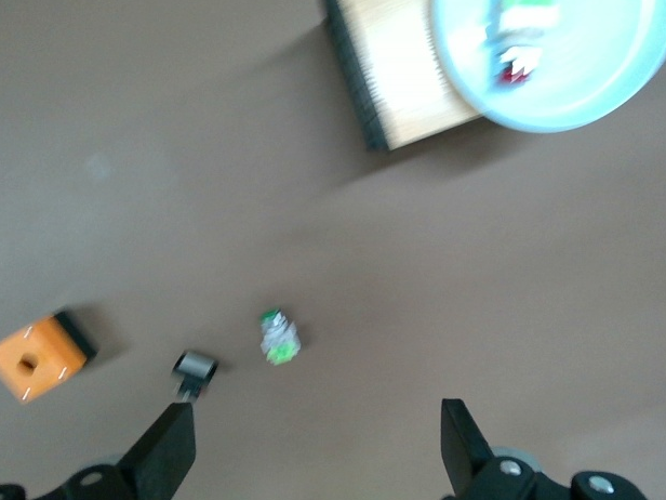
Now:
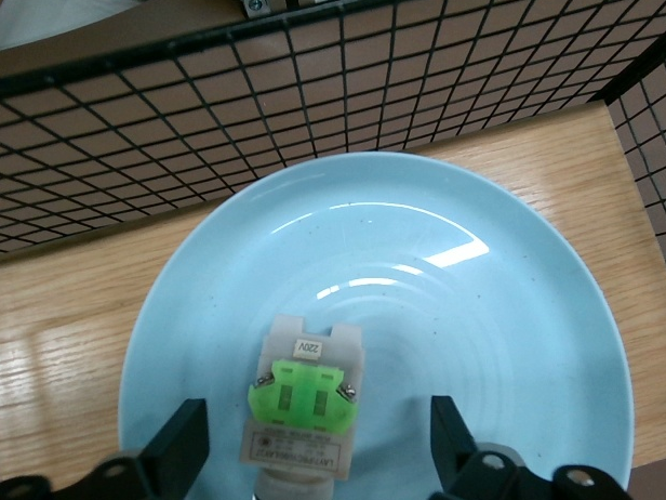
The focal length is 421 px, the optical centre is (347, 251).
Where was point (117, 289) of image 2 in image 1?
out of view
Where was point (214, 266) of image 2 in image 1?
out of view
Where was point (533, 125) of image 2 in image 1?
out of view
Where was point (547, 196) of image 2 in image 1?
out of view
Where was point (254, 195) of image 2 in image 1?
out of view
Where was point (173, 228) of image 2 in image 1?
out of view
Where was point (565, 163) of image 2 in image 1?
out of view
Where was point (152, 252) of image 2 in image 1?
out of view
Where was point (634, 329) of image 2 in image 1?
out of view
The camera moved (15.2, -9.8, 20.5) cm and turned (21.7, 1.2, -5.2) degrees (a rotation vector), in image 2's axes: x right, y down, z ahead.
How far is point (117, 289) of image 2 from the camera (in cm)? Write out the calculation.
Match in image 1: out of view, so can't triangulate
Depth by eye ≈ 17.9 cm
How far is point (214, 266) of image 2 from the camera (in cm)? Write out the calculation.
Match in image 1: out of view, so can't triangulate
Depth by eye ≈ 16.7 cm
